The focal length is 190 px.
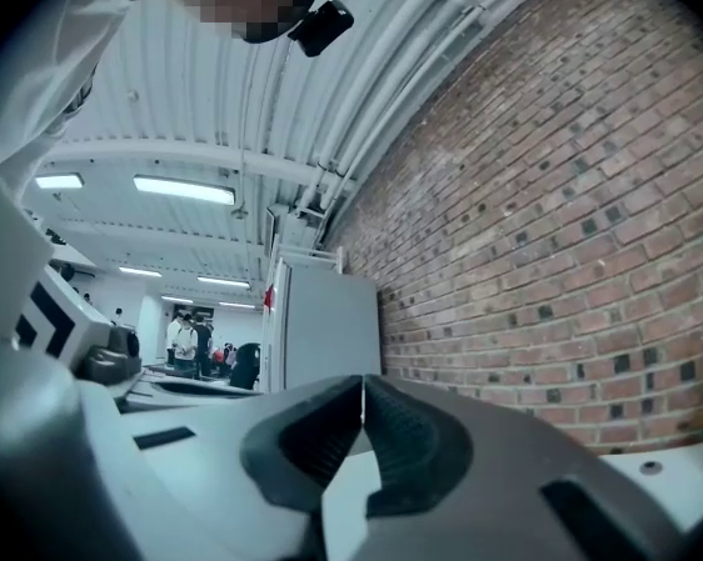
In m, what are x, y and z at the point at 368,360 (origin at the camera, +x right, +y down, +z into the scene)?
(0.083, 0.408, 0.915)

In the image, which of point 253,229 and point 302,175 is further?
point 253,229

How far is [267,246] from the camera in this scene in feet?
9.210

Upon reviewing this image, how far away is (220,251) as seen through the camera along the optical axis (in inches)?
130.80

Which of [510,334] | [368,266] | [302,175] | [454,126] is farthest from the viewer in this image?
[302,175]

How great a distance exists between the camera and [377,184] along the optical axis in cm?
137.5

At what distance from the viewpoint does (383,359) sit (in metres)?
1.025

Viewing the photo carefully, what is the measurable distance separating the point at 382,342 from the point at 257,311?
4.151 meters

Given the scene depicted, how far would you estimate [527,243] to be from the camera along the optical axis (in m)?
0.426

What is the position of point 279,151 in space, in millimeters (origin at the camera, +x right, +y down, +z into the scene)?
(-734, -1281, 1619)

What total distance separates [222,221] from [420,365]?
3194 millimetres

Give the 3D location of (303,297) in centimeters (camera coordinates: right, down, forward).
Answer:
(-22.4, 8.2, 86.6)

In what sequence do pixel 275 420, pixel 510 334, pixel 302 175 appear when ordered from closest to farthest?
pixel 275 420 → pixel 510 334 → pixel 302 175

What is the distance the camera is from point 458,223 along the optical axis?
26.51 inches

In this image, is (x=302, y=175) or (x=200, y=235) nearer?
(x=302, y=175)

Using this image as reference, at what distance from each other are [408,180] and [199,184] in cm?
191.7

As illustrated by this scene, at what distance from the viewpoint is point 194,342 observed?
3516mm

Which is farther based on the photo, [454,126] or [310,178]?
[310,178]

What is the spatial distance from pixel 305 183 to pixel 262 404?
2074mm

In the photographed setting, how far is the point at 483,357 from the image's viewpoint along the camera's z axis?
51.4cm

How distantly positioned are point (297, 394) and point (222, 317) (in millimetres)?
5090

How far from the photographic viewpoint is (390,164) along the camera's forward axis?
121.3cm

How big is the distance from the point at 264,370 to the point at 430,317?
1081 millimetres
